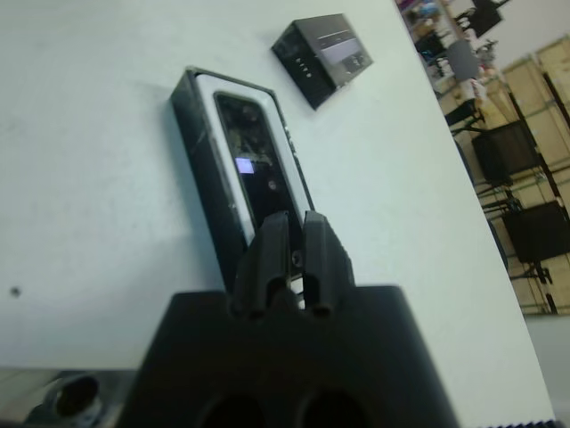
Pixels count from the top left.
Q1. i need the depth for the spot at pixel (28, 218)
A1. 7.6 cm

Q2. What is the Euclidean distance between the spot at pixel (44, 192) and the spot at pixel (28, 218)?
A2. 1.0 cm

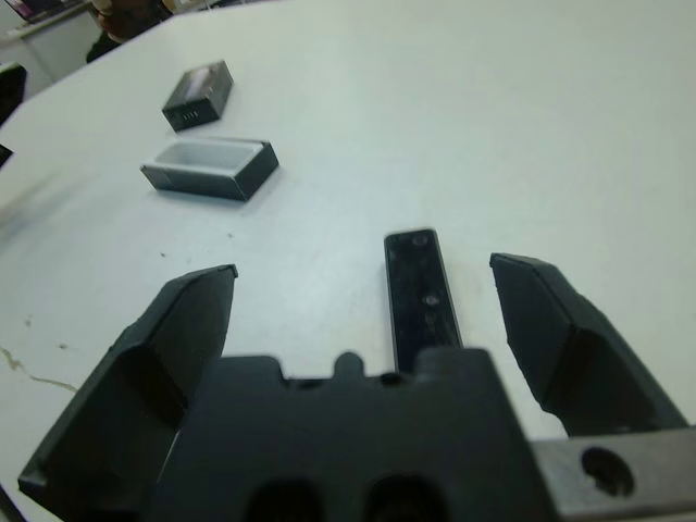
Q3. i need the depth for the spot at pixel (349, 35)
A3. 45.4 cm

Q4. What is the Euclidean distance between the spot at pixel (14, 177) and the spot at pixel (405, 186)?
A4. 47.2 cm

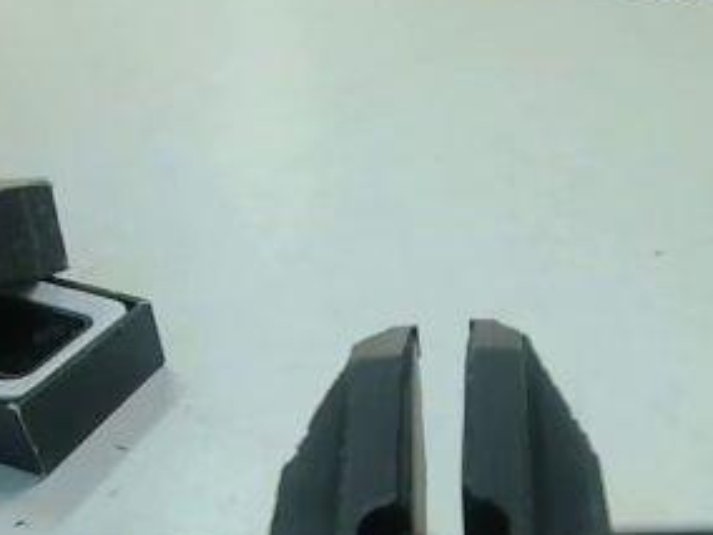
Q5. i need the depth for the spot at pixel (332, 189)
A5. 32.2 cm

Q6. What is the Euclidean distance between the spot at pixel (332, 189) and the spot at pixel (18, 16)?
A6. 36.0 cm

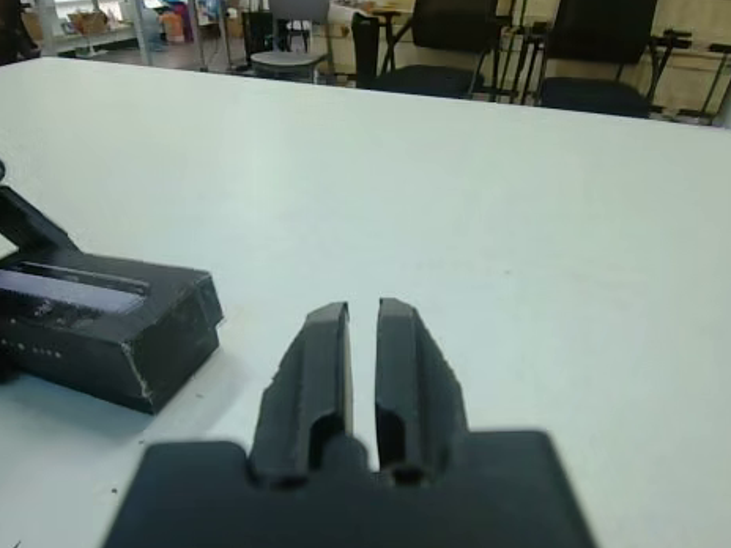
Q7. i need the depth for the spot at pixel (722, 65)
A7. 231.7 cm

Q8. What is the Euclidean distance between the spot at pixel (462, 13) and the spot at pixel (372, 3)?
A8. 51.2 cm

